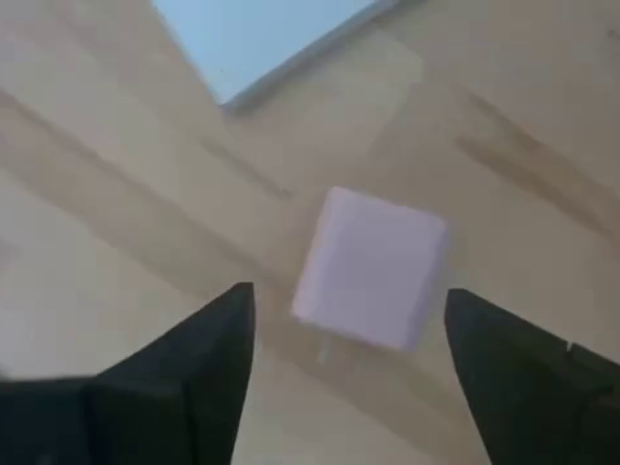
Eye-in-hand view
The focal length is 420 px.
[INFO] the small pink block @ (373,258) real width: 4.1 cm.
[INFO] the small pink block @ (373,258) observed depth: 13.1 cm.
